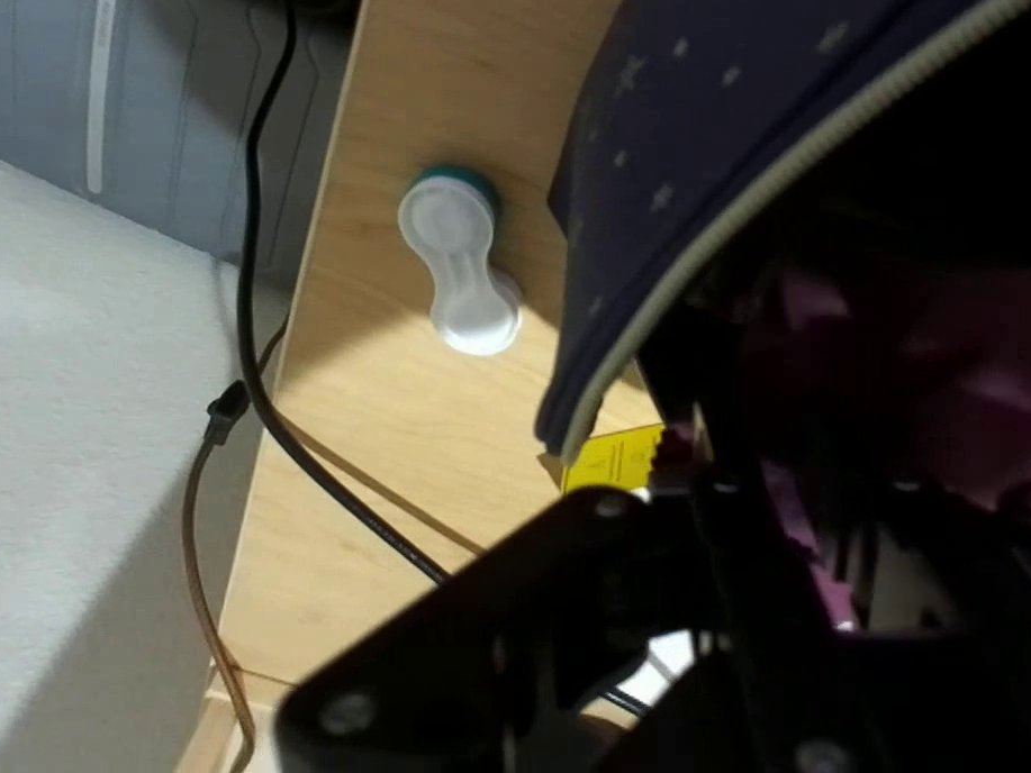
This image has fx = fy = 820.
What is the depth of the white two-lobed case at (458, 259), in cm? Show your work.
Actual size ≈ 6.6 cm
Opposite edges: (436, 167), (482, 357)
Size in pixels = √((482 − 436)² + (357 − 167)²) = 195 px
Distance from the camera = focal length × actual size ÷ size in pixels = 820 × 6.6 ÷ 195 = 27.8 cm
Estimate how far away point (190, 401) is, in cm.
88.2
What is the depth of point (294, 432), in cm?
34.1
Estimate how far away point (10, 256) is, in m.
0.89
